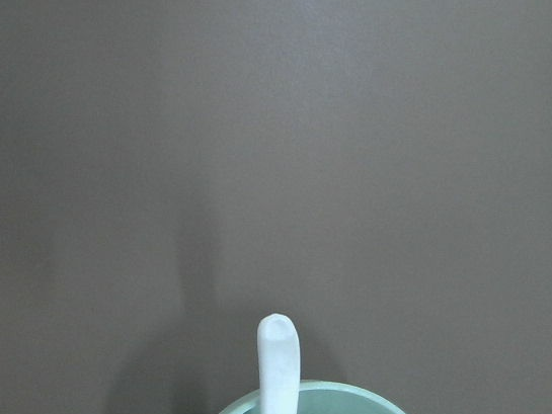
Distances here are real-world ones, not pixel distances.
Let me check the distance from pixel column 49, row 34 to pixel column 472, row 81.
I'd say 258 mm.

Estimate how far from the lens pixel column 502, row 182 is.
I'd say 310 mm.

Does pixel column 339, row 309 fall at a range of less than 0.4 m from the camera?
Yes

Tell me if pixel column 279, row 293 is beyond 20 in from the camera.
No

